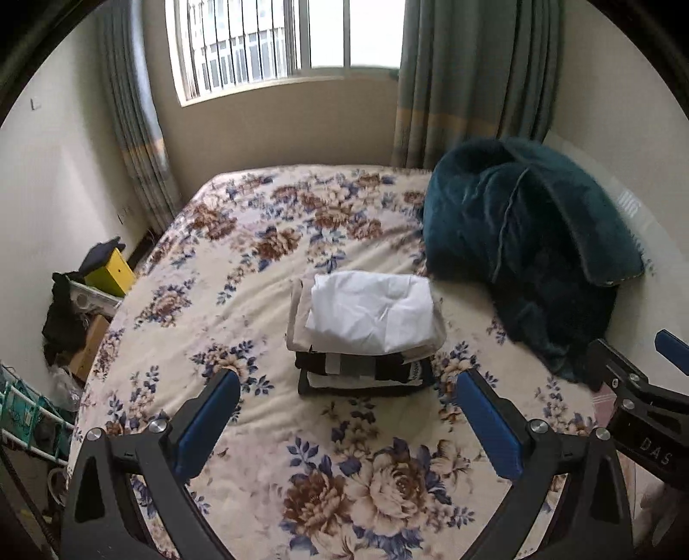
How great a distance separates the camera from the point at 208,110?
119.8cm

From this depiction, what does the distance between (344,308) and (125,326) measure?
696 millimetres

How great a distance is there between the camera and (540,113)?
1.02m

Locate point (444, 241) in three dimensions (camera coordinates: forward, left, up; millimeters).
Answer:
(800, -313, 151)

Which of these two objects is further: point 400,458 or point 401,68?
point 401,68

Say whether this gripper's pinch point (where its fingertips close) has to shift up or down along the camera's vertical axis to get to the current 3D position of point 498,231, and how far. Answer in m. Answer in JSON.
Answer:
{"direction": "up", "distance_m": 0.203}

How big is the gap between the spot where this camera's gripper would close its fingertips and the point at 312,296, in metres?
0.36

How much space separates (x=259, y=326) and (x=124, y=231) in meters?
1.57

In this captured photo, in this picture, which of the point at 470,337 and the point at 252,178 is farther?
the point at 252,178

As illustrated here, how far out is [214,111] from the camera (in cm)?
121.5

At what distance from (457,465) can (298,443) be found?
1.098 feet

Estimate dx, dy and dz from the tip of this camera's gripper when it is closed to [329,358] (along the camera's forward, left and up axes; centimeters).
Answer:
(35.1, 3.1, -9.4)

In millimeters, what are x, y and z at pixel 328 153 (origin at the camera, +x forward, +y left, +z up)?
(1482, 110, 838)

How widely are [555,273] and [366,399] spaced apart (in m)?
0.62

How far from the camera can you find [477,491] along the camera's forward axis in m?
0.38

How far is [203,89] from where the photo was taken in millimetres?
1234

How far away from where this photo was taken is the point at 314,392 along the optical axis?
538 mm

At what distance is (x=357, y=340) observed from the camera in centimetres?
45.2

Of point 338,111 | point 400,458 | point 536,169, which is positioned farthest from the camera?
point 338,111

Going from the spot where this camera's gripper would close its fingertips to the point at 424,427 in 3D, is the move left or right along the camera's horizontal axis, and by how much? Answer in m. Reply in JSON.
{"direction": "right", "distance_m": 0.166}

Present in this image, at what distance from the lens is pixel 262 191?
1106mm

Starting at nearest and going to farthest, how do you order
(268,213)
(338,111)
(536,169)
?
(536,169), (268,213), (338,111)

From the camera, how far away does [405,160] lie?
1453mm

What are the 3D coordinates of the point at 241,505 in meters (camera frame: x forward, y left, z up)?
(0.359, 0.206, -0.426)

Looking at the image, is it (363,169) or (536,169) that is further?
(363,169)

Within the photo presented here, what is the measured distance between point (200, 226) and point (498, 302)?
3.602 feet

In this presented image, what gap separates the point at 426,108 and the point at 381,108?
264 mm
